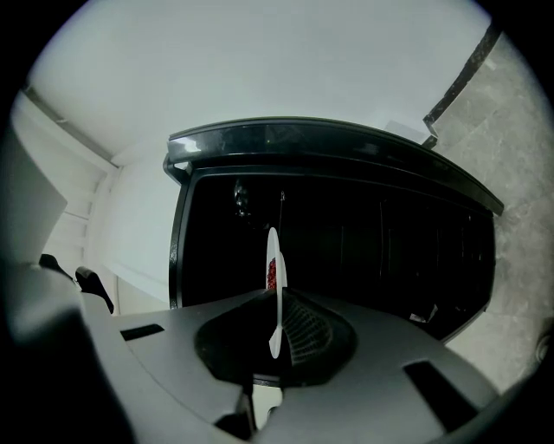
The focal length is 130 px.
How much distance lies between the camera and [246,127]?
0.135m

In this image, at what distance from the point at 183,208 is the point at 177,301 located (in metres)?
0.154

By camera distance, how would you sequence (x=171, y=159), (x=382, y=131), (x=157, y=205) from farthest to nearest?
(x=157, y=205), (x=171, y=159), (x=382, y=131)

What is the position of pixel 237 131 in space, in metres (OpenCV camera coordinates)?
(-0.049, -0.109, 0.138)

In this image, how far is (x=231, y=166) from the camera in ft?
0.623

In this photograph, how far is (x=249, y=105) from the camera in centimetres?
57.8

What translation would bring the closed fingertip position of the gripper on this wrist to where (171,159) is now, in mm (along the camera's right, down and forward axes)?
(-160, -149, 56)

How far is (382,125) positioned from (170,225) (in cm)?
136.1

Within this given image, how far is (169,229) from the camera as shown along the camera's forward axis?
0.670 metres

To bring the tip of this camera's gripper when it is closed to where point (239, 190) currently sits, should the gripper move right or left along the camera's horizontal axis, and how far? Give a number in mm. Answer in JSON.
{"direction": "left", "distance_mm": 60}

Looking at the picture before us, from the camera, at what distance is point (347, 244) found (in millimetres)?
433

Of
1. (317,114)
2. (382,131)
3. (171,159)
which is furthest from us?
(317,114)

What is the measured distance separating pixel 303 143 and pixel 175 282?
0.906 feet

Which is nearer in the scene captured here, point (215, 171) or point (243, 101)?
point (215, 171)

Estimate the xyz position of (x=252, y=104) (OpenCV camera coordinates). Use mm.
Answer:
(-140, -637, 571)

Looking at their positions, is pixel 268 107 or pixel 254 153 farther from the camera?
pixel 268 107

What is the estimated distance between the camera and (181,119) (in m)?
0.644

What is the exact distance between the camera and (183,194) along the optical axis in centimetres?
19.4

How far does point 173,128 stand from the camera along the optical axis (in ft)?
2.274

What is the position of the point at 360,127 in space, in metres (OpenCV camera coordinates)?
(0.100, -0.112, 0.123)

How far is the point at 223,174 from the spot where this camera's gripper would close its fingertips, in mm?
171

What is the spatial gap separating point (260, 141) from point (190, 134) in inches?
3.92

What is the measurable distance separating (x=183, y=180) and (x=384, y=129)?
0.936m

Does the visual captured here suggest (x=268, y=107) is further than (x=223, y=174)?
Yes

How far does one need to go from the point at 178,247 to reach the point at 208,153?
0.496 feet

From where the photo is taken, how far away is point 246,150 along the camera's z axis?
6.00 inches

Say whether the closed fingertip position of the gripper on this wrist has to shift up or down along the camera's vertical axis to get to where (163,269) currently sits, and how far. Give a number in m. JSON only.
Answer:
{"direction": "down", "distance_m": 0.237}
